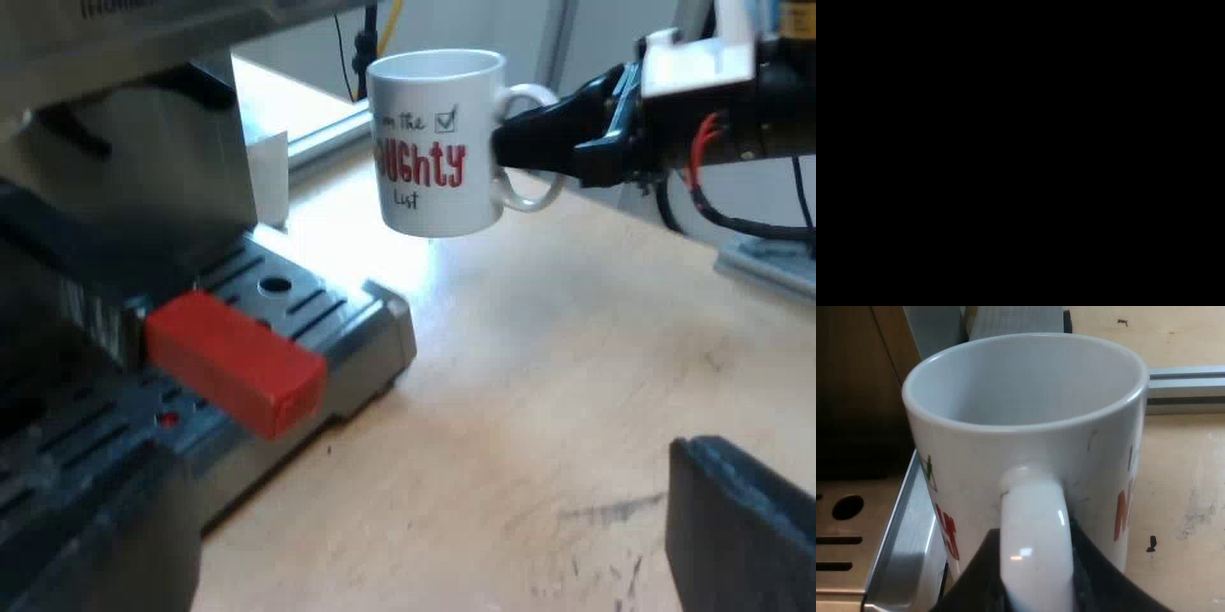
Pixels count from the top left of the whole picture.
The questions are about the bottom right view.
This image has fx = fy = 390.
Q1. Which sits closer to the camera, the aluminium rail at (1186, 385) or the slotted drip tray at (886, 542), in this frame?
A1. The slotted drip tray, by the look of it.

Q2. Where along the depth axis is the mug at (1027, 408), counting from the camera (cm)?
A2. 17.4 centimetres or so.

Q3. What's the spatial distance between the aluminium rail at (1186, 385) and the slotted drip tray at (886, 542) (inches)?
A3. Just about 10.5 inches.

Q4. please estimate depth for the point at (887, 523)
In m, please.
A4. Around 0.225 metres.

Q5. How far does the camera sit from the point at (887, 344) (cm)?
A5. 22.6 centimetres from the camera.

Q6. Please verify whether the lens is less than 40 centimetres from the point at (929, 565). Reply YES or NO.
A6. YES

